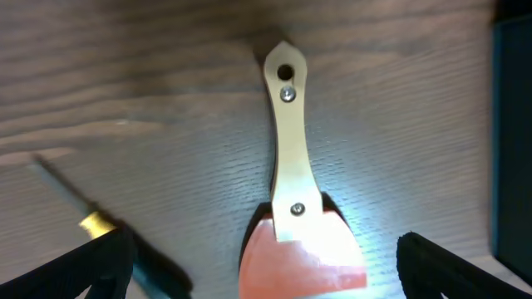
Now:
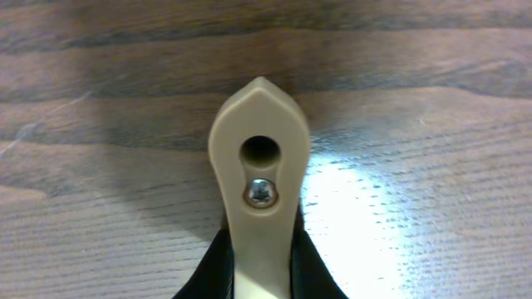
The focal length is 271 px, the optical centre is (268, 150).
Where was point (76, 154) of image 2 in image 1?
[178, 100]
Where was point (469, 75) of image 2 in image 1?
[356, 45]
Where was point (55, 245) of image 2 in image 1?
[160, 159]
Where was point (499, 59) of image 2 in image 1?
[367, 37]
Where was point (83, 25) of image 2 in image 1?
[188, 38]
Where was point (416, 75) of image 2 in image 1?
[333, 47]
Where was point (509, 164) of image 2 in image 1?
[388, 86]
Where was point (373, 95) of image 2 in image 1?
[316, 58]
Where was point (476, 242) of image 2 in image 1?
[387, 135]
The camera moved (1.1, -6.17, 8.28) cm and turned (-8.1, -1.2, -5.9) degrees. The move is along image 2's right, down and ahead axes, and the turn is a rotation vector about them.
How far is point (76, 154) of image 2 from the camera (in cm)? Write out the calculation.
Match in image 1: (178, 100)
Lens distortion: small
Corrected for the turn = (178, 100) rotated by (8.1, 1.2, 5.9) degrees = (189, 50)
Shift in x = 189 - 76 = 113 px
Pixels from centre = 189 - 268 = -79 px
Depth = (focal length × move right - pixels from centre × move ahead) / shift = (271 × 1.1 - (-79) × 8.28) / 113 = (298.1 - (-654.12)) / 113 = 952.22 / 113 = 8.4 cm
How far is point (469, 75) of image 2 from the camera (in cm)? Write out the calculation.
Match in image 1: (356, 45)
Lens distortion: small
Corrected for the turn = (356, 45) rotated by (8.1, 1.2, 5.9) degrees = (382, 8)
Shift in x = 382 - 469 = -87 px
Pixels from centre = 382 - 268 = 114 px
Depth = (focal length × move right - pixels from centre × move ahead) / shift = (271 × 1.1 - 114 × 8.28) / (-87) = (298.1 - 943.92) / (-87) = -645.82 / (-87) = 7.4 cm
